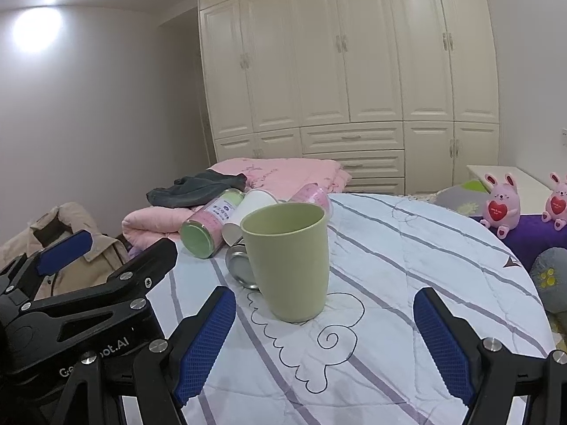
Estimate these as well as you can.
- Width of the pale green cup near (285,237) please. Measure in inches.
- 2.8 inches
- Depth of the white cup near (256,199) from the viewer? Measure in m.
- 0.416 meters
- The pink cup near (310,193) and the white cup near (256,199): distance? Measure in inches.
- 3.3 inches
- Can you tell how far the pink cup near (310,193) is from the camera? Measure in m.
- 0.418 meters
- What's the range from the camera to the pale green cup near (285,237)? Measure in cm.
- 21.0 centimeters
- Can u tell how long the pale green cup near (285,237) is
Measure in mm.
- 120 millimeters
